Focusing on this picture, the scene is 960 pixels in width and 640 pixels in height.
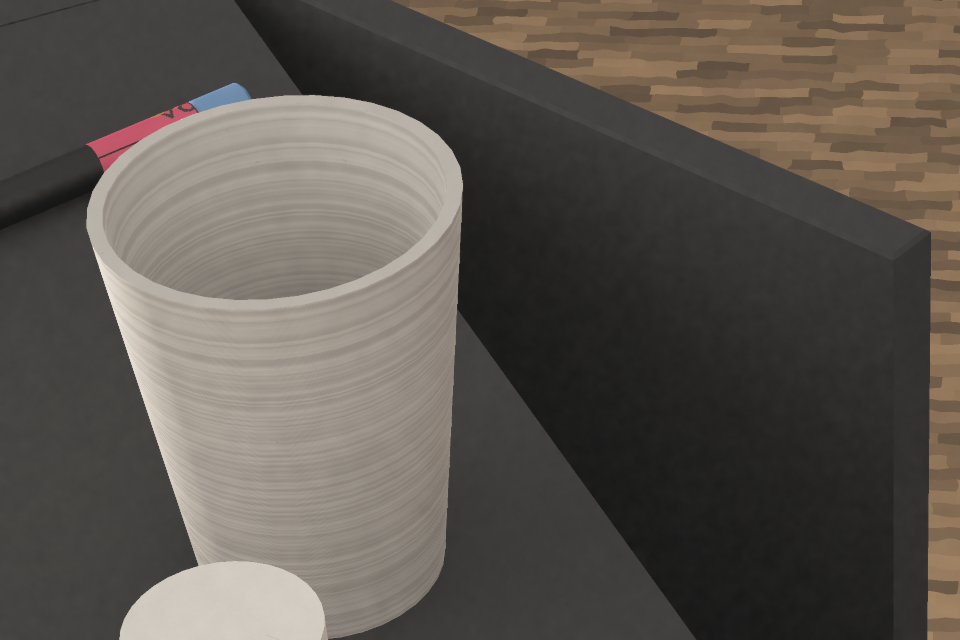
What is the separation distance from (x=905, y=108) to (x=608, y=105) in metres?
2.44

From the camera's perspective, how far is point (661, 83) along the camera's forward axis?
326.5 cm

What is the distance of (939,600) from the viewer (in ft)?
8.57

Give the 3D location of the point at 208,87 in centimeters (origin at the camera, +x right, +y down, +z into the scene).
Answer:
(-6.8, -5.8, 81.0)

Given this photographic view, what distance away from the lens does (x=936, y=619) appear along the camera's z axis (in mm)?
2594

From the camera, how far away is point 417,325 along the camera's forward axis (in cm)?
59.9

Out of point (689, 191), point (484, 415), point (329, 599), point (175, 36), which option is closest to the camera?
point (329, 599)

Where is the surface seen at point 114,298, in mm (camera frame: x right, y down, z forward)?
(-68, -4, 601)

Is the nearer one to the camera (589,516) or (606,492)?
(589,516)

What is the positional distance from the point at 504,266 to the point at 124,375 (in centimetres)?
15.0

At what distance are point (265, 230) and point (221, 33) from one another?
193 millimetres

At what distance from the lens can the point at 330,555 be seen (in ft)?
2.05

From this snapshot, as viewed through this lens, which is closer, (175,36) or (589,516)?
(589,516)

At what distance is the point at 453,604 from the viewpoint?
0.65 metres

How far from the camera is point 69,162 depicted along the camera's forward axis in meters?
0.77

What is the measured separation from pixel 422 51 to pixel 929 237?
14.9 cm

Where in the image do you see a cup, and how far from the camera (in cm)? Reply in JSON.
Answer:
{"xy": [305, 380], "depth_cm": 59.2}

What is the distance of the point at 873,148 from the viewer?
10.308ft
